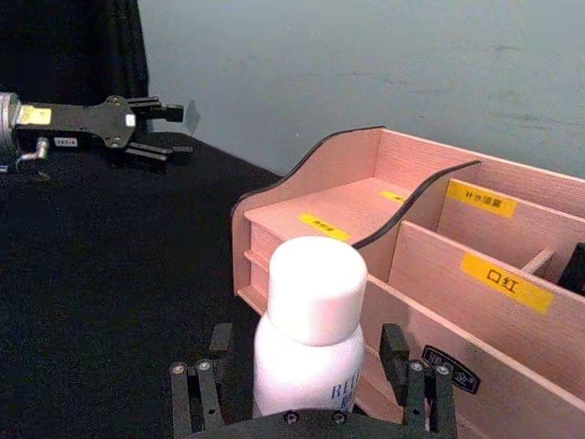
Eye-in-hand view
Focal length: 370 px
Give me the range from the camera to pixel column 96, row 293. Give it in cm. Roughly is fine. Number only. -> 33
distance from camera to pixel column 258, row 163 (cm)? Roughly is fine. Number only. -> 69
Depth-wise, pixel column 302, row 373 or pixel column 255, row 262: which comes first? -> pixel column 302, row 373
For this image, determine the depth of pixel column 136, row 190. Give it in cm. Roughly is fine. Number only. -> 55
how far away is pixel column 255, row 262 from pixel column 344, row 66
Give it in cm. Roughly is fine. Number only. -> 32
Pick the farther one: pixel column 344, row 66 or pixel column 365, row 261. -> pixel column 344, row 66
